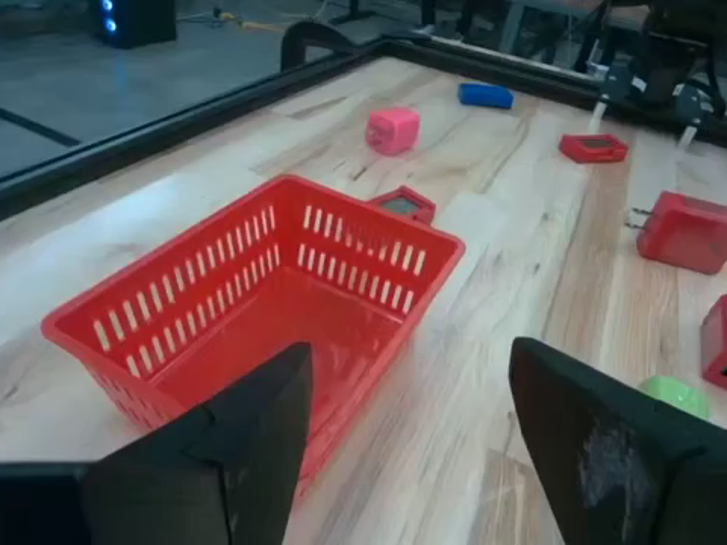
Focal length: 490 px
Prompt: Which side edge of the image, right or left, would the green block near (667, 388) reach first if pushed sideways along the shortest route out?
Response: Right

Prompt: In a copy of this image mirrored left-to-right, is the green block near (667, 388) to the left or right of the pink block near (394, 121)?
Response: Left

